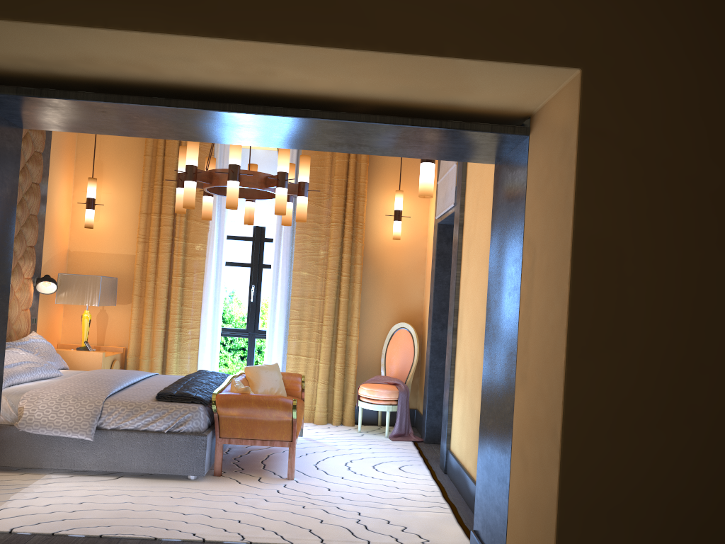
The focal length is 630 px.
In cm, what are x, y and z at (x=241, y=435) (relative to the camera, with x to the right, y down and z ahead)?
(-88, 110, 457)

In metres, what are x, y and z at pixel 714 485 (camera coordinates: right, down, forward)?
(1.22, 0.70, 2.18)

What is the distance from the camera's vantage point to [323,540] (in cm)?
347

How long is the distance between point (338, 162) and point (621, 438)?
5.07m

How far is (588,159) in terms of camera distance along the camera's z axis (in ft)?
7.18

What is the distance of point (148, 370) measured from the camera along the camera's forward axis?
21.7ft

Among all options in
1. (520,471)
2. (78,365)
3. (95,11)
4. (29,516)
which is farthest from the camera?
(78,365)

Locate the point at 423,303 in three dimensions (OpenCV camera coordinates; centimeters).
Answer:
(67, 20, 698)

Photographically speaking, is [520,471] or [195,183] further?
[195,183]

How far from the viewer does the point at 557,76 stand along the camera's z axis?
7.46 ft

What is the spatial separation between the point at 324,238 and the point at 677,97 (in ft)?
15.9

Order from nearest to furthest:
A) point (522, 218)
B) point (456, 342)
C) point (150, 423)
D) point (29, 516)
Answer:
point (522, 218)
point (29, 516)
point (150, 423)
point (456, 342)

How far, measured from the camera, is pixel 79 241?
680 centimetres

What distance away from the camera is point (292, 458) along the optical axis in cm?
458

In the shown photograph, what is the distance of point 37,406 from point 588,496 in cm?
370

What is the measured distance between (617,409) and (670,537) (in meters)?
0.48

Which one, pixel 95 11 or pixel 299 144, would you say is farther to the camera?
pixel 299 144

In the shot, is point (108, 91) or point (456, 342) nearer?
point (108, 91)

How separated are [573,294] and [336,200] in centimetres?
476

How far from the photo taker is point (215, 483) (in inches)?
173

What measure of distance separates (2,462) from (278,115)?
130 inches

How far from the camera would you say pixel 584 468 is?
216 cm

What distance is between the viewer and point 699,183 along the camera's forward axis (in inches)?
86.9
